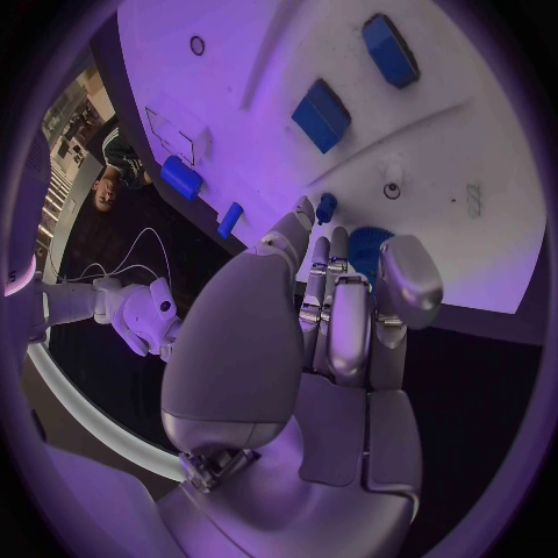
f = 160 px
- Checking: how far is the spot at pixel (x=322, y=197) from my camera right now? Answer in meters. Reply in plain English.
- The camera is 0.125 m from the spot at pixel (x=322, y=197).
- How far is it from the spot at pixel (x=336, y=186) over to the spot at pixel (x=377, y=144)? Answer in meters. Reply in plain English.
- My estimate is 0.046 m.
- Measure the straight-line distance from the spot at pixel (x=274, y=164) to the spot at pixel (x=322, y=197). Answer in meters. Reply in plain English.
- Straight line: 0.047 m.
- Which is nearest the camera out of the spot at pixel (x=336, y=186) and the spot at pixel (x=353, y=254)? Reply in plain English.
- The spot at pixel (x=336, y=186) is closer to the camera.
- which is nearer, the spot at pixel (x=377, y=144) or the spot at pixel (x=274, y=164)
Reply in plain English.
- That would be the spot at pixel (x=377, y=144).
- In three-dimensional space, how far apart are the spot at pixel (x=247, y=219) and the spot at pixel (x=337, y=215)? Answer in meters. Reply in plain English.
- ~0.138 m
